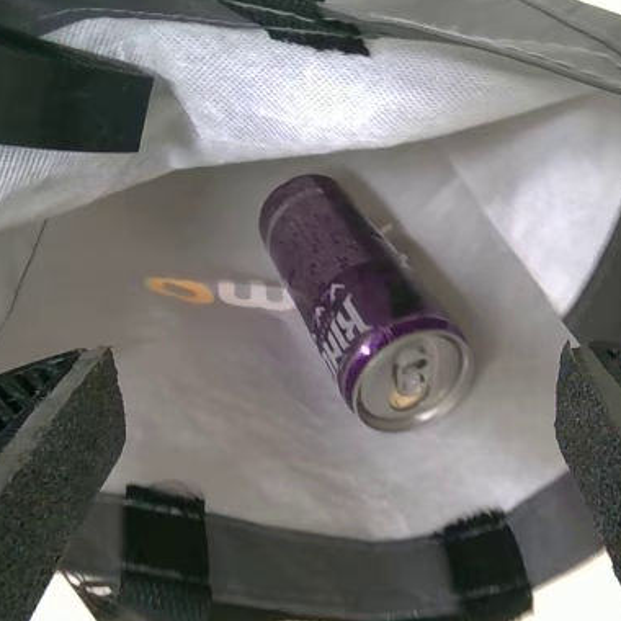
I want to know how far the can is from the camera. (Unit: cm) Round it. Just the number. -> 25
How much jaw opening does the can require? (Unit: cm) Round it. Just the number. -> 5
